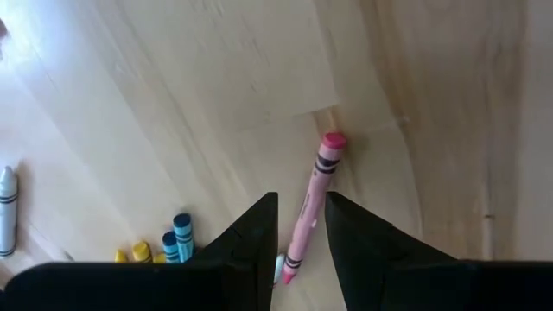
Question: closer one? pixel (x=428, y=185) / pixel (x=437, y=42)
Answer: pixel (x=437, y=42)

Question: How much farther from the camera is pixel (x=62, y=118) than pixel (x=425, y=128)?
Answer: about 31 millimeters

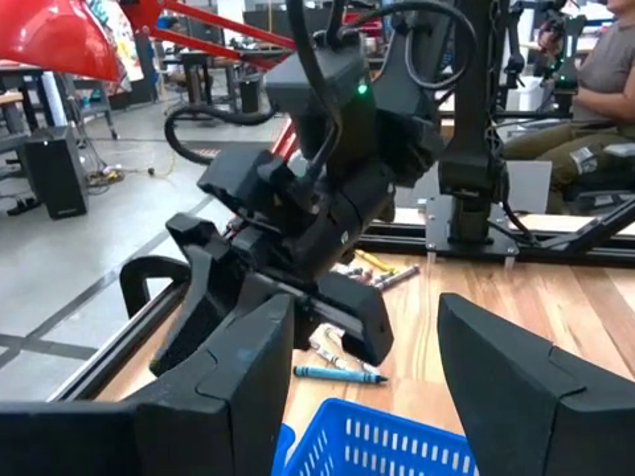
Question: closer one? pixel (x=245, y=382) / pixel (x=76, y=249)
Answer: pixel (x=245, y=382)

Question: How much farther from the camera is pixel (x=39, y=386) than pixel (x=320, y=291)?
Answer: about 1379 millimeters

